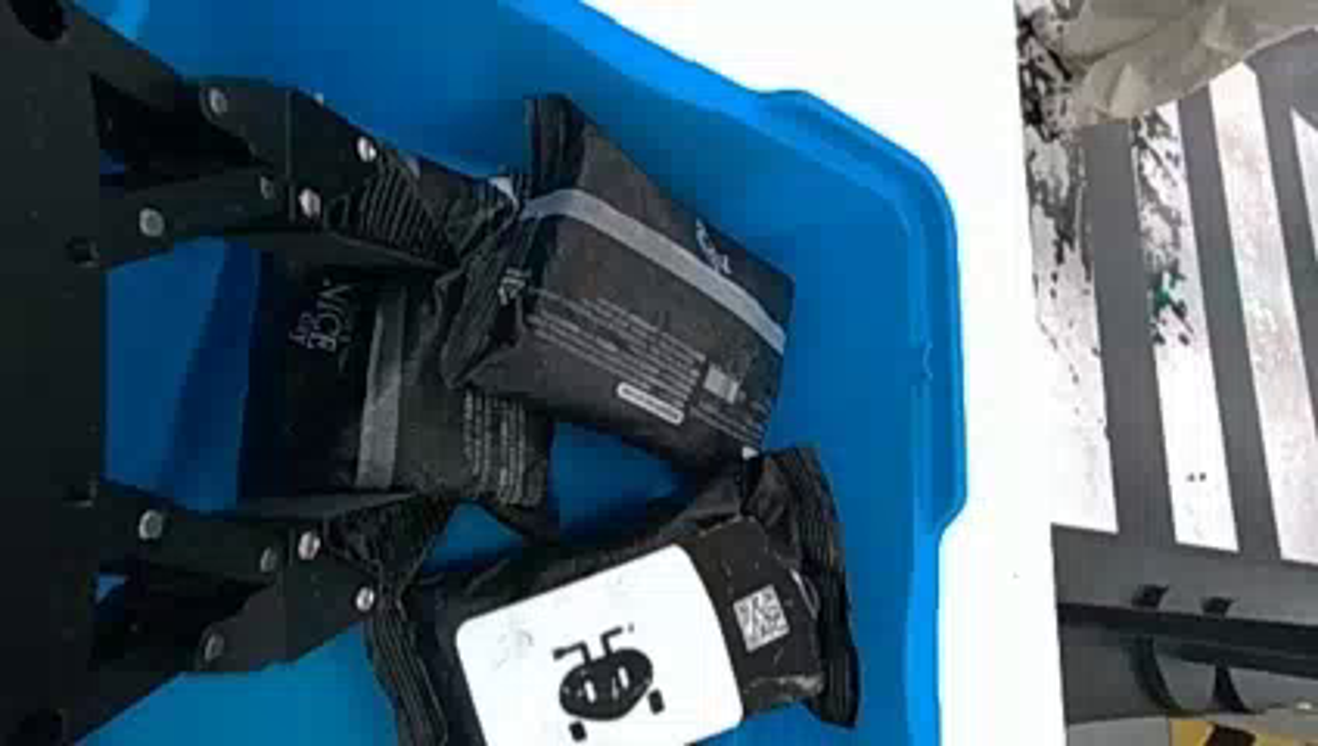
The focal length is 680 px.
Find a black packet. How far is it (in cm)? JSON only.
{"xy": [620, 324], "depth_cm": 17.4}
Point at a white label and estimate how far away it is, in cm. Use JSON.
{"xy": [610, 632], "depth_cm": 17.0}
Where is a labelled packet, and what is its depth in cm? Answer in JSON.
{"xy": [359, 427], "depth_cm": 15.1}
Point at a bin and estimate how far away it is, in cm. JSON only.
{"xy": [427, 66], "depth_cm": 17.3}
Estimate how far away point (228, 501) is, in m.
0.164
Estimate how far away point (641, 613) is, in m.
0.174
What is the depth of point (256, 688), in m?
0.158
